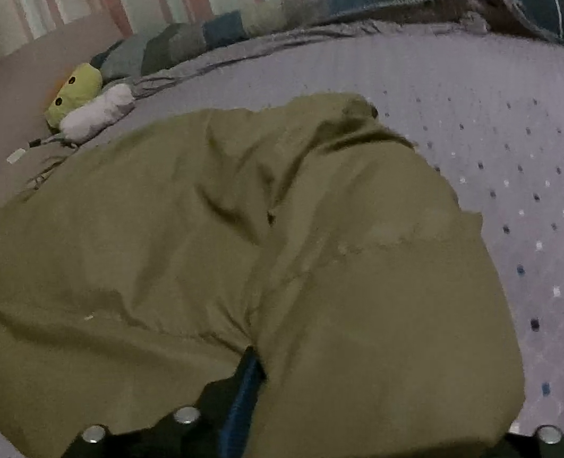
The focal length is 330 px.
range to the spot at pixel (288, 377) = 0.088 metres
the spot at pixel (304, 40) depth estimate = 0.980 metres
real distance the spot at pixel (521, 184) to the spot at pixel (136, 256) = 0.358 metres
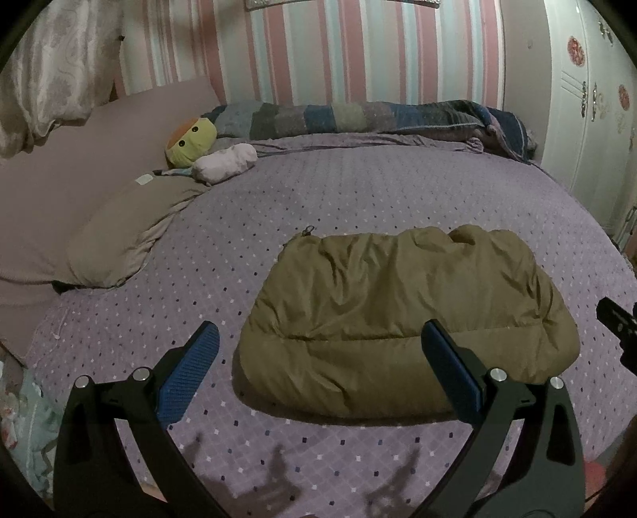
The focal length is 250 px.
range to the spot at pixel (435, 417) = 0.241 metres
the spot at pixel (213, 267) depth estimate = 0.494 metres
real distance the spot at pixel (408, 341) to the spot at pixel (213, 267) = 0.416 metres
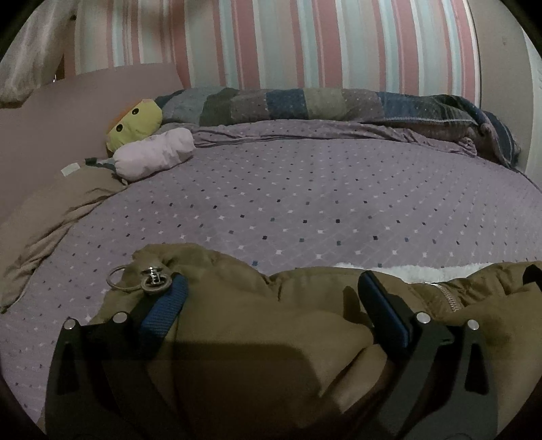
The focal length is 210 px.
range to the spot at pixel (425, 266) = 0.210 metres
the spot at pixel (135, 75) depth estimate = 0.818 metres
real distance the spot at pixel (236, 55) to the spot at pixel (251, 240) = 1.341 metres
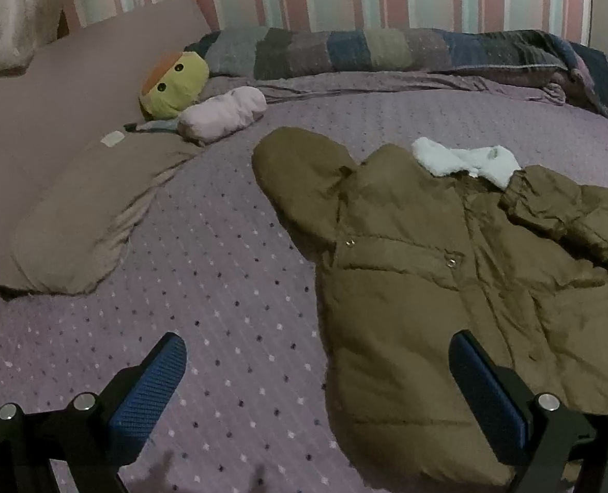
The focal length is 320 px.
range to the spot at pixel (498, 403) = 0.071 metres
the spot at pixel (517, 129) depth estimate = 0.782 metres
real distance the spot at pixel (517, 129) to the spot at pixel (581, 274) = 0.634 metres
